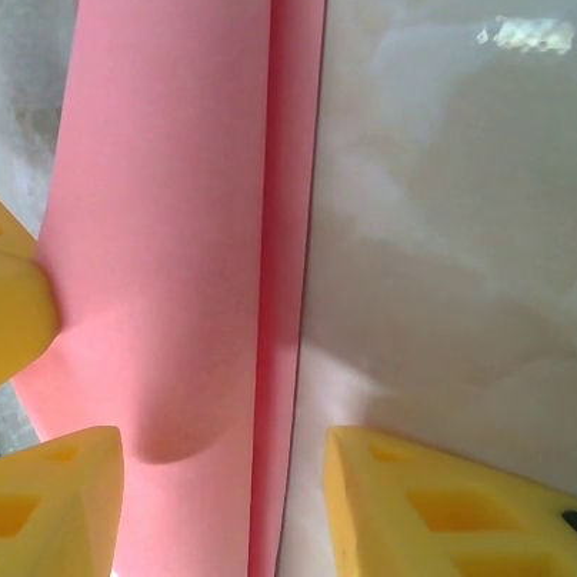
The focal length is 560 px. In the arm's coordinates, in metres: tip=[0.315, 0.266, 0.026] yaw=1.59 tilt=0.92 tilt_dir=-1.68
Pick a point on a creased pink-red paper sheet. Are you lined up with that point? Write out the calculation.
Creased pink-red paper sheet: at (172, 204)
Spot straight below the gripper: (285, 419)
Error right in the picture: about -0.008 m
Error up in the picture: about 0.041 m
Picture right, in the arm's axes = (cos(yaw), sin(yaw)) = (cos(1.59), sin(1.59)) = (-0.019, 1.000)
Picture up, in the arm's axes = (-sin(yaw), cos(yaw)) = (-1.000, -0.019)
Move = error right * picture right + error up * picture up = -0.008 * (-0.019, 1.000) + 0.041 * (-1.000, -0.019) = (-0.041, -0.009) m
Target = tip + move = (0.315, 0.266) + (-0.041, -0.009) = (0.274, 0.257) m
Length of the move = sqrt((-0.041)^2 + (-0.009)^2) = 0.042 m
Lined up (within 0.02 m)? 0.042 >= 0.02, so no
